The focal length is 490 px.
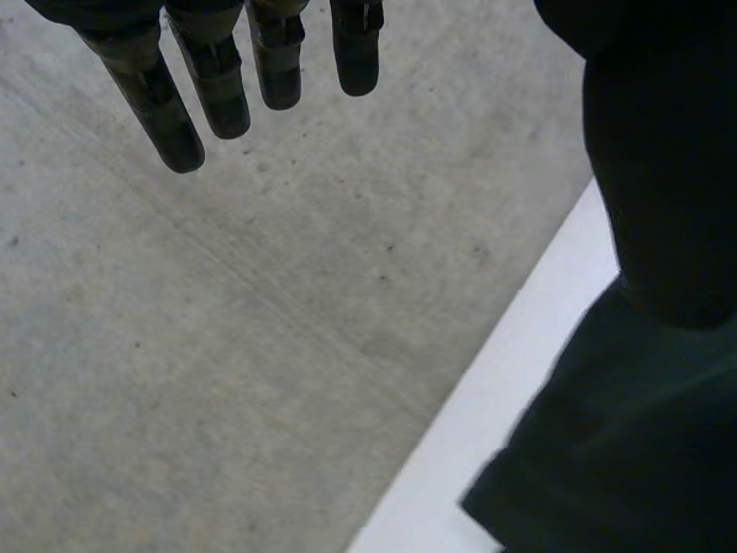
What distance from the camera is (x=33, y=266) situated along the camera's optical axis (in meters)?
0.51

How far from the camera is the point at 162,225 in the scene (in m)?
0.55

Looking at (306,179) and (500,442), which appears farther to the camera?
(306,179)

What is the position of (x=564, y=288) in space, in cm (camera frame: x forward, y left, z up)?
(51.1, -20.8, -1.3)

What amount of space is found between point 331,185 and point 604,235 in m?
0.32

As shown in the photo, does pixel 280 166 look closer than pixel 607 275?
No

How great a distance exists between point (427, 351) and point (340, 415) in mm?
131

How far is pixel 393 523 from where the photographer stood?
473 millimetres

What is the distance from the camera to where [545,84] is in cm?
72.1

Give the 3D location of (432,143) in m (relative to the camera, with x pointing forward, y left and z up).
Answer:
(0.655, -0.087, 0.180)

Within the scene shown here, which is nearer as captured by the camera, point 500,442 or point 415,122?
point 500,442

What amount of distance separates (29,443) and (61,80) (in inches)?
15.90

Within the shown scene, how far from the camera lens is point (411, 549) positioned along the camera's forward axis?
40.8cm

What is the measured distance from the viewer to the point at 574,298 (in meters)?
0.47

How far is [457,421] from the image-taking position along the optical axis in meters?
0.51

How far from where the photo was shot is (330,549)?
1.715 feet

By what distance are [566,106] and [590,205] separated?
190 mm

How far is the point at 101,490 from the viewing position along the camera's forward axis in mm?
486

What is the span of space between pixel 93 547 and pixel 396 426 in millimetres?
331

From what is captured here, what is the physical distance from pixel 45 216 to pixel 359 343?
0.38m

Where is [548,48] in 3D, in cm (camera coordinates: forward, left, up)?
(73.7, -27.7, 35.0)
